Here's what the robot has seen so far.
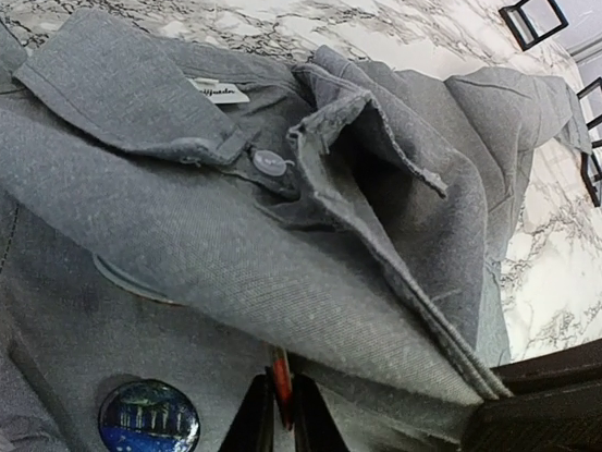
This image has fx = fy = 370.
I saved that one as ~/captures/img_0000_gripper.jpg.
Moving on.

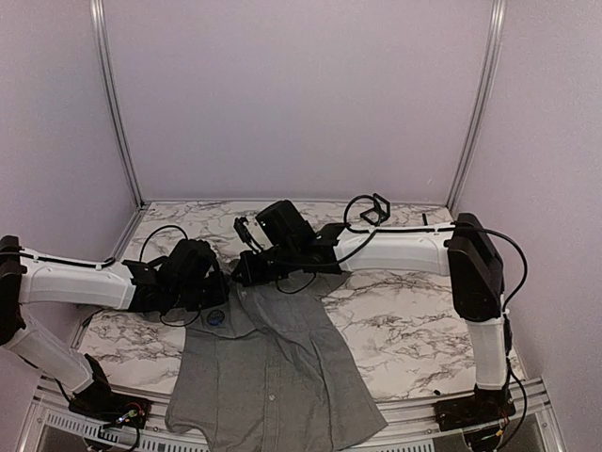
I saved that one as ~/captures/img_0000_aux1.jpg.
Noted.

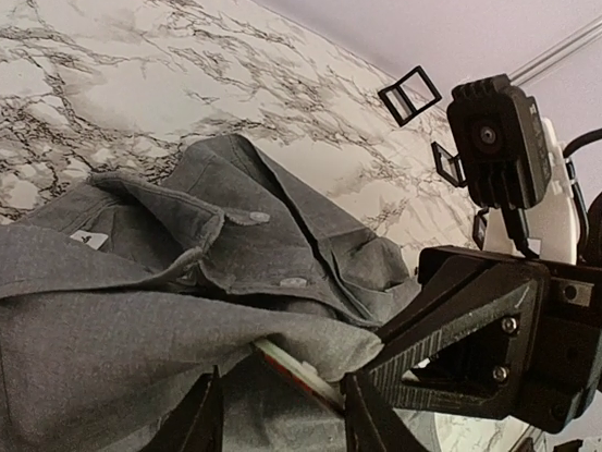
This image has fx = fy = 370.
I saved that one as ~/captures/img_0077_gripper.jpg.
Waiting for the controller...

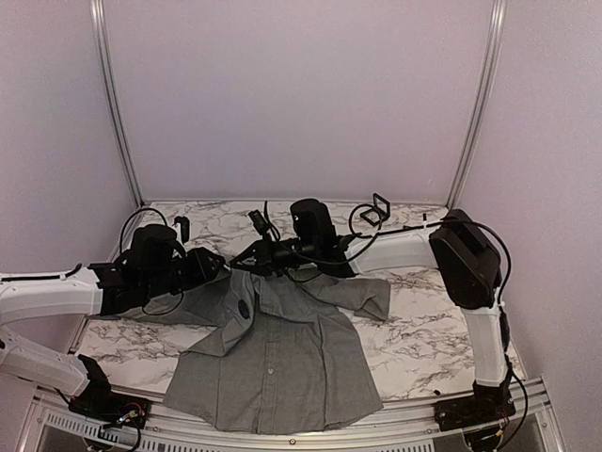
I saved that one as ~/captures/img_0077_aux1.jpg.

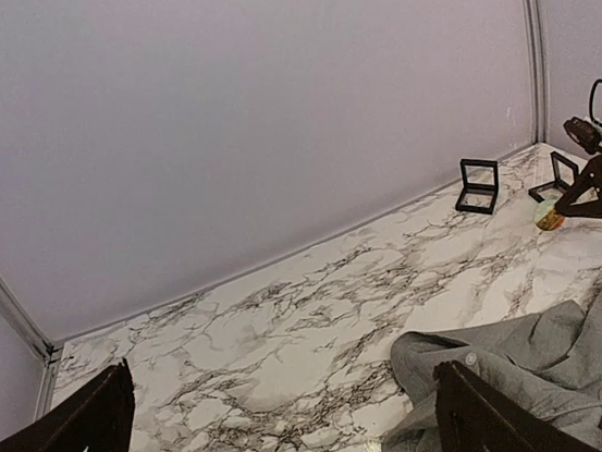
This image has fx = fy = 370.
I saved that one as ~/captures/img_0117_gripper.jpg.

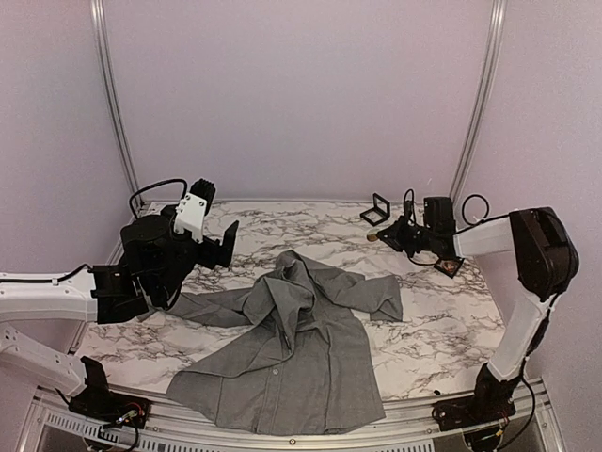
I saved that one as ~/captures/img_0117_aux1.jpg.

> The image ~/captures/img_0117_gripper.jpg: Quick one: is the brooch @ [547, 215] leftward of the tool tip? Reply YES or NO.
NO
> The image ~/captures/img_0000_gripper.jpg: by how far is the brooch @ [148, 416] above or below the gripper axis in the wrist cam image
down: 5.6 centimetres
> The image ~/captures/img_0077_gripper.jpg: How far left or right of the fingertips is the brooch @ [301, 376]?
right: 0.5 centimetres
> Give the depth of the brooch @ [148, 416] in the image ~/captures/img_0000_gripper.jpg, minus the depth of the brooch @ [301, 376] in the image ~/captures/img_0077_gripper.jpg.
3.4 centimetres
